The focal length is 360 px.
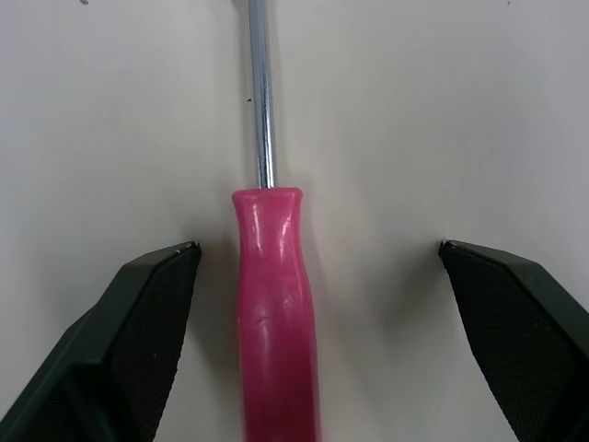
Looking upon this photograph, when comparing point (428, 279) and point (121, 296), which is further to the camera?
point (428, 279)

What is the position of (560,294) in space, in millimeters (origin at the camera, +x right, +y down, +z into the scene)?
(50, 13, 65)

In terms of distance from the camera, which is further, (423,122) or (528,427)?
(423,122)

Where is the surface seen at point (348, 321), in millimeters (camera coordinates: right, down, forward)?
(17, 29, 106)

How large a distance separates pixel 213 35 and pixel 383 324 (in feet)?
0.316

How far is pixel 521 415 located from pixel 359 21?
10.4 centimetres

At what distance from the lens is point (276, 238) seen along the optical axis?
0.297 ft

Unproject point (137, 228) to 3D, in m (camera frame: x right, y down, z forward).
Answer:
(-0.044, 0.002, 0.106)

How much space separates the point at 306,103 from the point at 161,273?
0.062 m

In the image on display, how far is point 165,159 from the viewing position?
105 mm

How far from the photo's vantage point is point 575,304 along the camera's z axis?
6.3cm

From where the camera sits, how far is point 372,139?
10.5cm

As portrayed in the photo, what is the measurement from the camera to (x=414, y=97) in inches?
4.13

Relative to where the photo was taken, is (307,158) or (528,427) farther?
(307,158)

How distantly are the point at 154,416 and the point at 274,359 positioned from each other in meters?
0.030

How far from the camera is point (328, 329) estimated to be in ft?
0.349

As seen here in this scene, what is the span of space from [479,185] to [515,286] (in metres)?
0.045

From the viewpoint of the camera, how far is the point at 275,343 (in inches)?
3.51

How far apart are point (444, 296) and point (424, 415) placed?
0.116 ft

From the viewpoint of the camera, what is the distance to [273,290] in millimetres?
90

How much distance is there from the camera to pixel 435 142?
0.345ft
